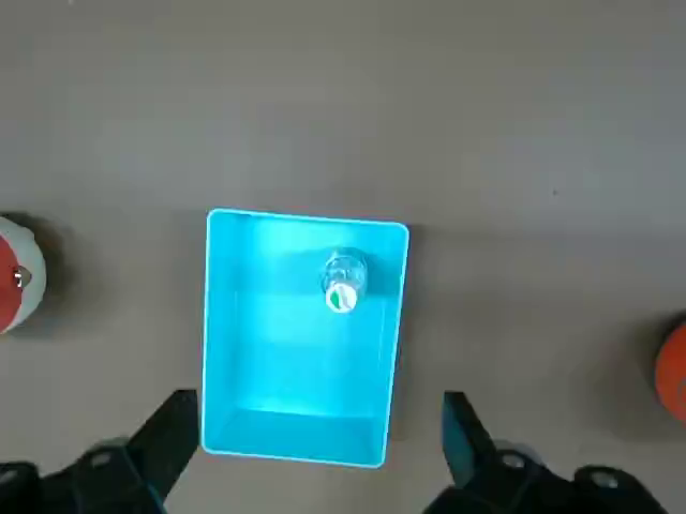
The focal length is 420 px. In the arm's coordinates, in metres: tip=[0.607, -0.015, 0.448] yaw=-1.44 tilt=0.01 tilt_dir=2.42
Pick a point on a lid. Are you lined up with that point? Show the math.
Lid: at (341, 295)
Spot straight below the gripper: (344, 266)
Offset right in the picture: about -0.002 m
Offset up in the picture: about -0.018 m
Picture right, in the arm's axes = (cos(yaw), sin(yaw)) = (cos(-1.44), sin(-1.44)) = (0.130, -0.991)
Picture up, in the arm's axes = (-sin(yaw), cos(yaw)) = (0.991, 0.130)
Move = offset right * picture right + offset up * picture up = -0.002 * (0.130, -0.991) + (-0.018) * (0.991, 0.130) = (-0.018, 0.000) m
Target = tip + move = (0.607, -0.015) + (-0.018, 0.000) = (0.589, -0.015) m
Length of the move = sqrt((-0.018)^2 + 0.000^2) = 0.018 m
Lined up (within 0.02 m)? 0.018 < 0.02, so yes
